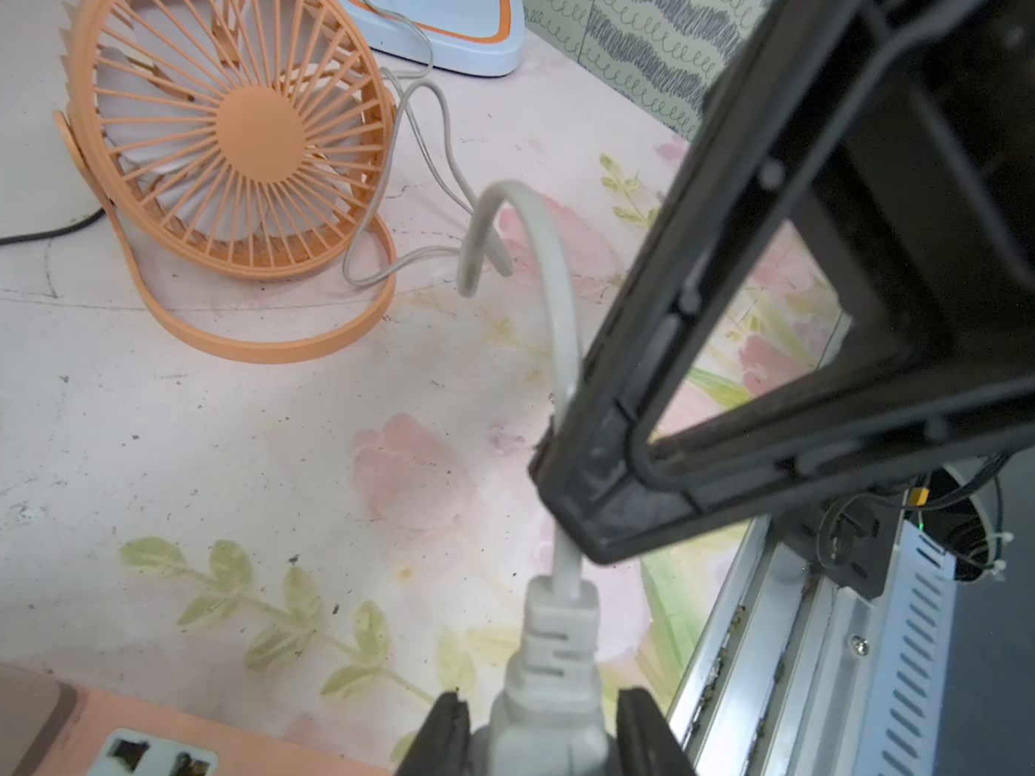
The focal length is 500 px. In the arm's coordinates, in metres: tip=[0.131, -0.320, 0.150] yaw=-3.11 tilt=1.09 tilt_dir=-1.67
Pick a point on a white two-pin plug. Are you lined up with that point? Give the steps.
White two-pin plug: pixel (544, 761)
Spot straight below the gripper: (542, 718)
Error right in the picture ≈ -0.002 m
Error up in the picture ≈ -0.007 m
Picture right, in the arm's axes = (cos(yaw), sin(yaw)) = (cos(-3.11), sin(-3.11)) = (-1.000, -0.032)
Picture up, in the arm's axes = (-sin(yaw), cos(yaw)) = (0.032, -1.000)
Move = error right × picture right + error up × picture up = -0.002 × (-1.000, -0.032) + (-0.007) × (0.032, -1.000) = (0.002, 0.007) m
New position = tip + move = (0.131, -0.320) + (0.002, 0.007) = (0.133, -0.313) m
Distance to move = √(0.002² + 0.007²) = 0.007 m
Lined up (within 0.02 m)? 0.007 < 0.02, so yes
